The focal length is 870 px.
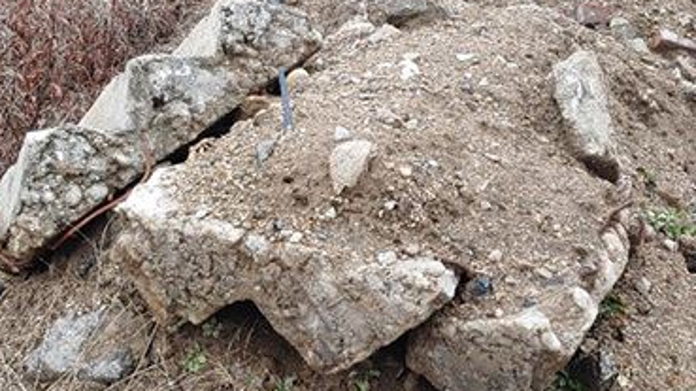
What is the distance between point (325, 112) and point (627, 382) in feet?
3.39

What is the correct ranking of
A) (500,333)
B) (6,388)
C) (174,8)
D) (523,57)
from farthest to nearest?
(174,8) > (523,57) > (6,388) > (500,333)

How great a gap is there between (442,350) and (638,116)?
164cm

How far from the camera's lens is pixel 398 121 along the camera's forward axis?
231 cm

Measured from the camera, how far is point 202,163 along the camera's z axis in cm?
224

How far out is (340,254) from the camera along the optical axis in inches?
76.9

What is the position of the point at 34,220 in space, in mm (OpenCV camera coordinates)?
(-862, 67, 2344)

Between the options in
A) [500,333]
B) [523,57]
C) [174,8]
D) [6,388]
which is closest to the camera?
[500,333]

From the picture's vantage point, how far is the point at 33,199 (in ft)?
7.70

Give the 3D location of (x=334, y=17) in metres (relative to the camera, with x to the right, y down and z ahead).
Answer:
(-0.06, -0.76, 3.77)

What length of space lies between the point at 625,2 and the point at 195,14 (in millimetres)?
2144

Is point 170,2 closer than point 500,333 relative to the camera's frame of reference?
No

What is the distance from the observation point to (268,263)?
196 cm

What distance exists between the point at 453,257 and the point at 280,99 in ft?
2.81

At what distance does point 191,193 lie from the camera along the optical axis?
6.95ft

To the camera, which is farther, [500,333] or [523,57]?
[523,57]

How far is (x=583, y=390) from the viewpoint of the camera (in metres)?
2.06

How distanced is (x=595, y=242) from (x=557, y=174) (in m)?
0.26

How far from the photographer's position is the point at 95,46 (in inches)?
155

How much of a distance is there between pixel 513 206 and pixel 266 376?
0.75 m

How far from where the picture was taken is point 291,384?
2.07m

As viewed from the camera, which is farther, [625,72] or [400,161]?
[625,72]

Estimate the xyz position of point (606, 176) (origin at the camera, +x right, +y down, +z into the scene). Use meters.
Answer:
(0.75, -0.05, 2.55)
